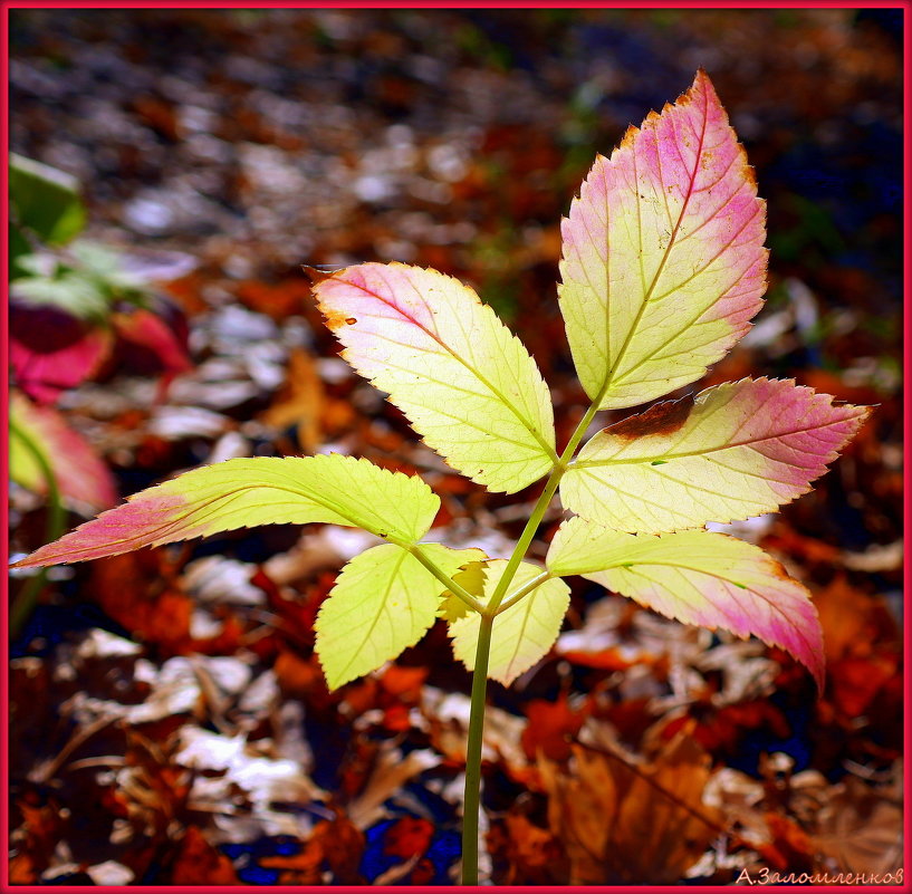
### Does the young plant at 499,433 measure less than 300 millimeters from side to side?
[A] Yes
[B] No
[A] Yes

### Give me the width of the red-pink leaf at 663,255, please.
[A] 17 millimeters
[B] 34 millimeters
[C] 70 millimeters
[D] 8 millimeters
[B] 34 millimeters

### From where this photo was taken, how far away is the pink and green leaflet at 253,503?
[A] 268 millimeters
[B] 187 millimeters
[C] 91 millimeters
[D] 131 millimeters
[B] 187 millimeters

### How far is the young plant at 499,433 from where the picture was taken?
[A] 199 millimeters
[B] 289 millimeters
[A] 199 millimeters

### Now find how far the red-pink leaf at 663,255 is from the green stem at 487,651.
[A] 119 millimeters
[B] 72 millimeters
[B] 72 millimeters

